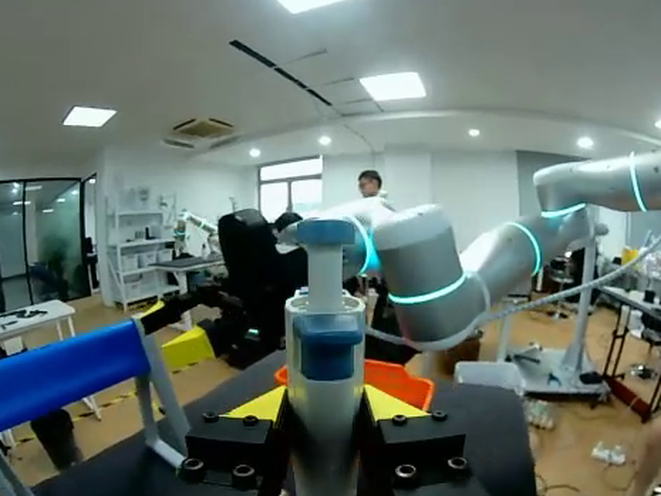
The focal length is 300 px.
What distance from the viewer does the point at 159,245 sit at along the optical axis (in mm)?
4495

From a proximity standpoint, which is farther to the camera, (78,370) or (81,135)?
(81,135)

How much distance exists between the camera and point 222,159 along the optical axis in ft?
18.146

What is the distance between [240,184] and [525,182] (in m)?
5.697

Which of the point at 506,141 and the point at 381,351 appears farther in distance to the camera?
the point at 506,141

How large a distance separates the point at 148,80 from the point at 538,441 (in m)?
4.106

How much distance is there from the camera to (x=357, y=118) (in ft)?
12.429

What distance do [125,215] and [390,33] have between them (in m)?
4.190

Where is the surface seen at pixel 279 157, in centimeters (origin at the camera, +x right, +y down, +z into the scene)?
(-100.5, -182.9, 578.8)

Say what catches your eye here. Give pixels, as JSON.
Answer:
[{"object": "pipette", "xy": [326, 388]}]

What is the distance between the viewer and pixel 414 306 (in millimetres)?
339

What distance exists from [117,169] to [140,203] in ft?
2.331

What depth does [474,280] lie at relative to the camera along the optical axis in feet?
1.130

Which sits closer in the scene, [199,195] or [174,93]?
[174,93]

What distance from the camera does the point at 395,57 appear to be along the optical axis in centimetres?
228.9

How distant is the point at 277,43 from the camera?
2.029m

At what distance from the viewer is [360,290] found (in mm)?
2652

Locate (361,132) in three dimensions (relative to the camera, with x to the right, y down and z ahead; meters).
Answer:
(0.478, -1.763, 4.360)
